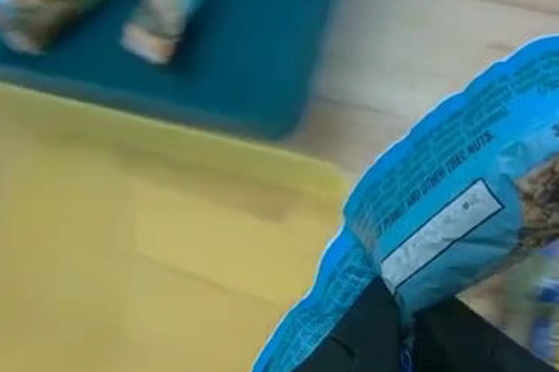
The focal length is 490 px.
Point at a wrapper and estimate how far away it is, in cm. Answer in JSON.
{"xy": [535, 147], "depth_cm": 7.0}
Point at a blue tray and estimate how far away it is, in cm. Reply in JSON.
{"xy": [230, 86], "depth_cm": 30.5}
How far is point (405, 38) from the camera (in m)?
0.286
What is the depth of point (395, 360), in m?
0.068
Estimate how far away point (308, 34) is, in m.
0.299
